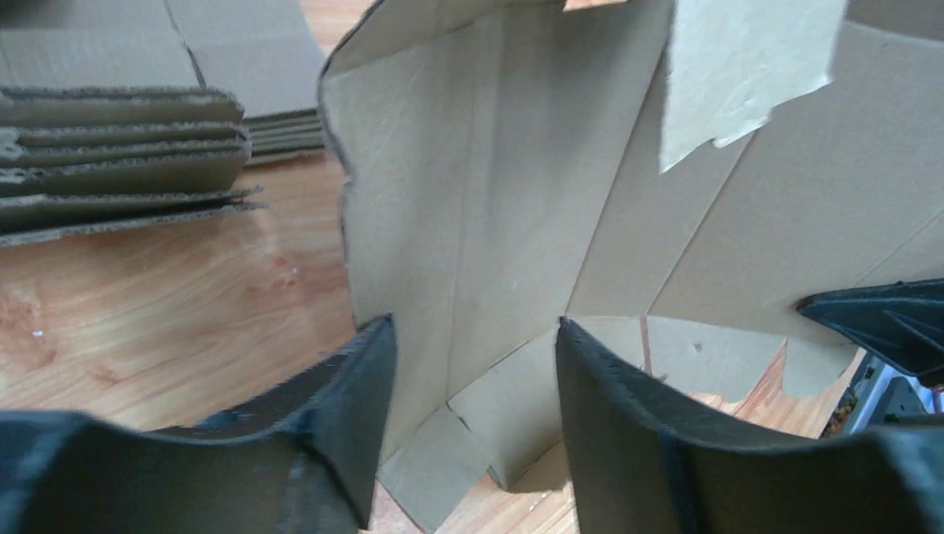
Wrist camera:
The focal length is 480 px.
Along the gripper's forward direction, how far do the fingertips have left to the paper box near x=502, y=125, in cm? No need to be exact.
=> 4 centimetres
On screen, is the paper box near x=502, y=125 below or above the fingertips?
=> above
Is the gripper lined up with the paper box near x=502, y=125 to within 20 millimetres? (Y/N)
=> N
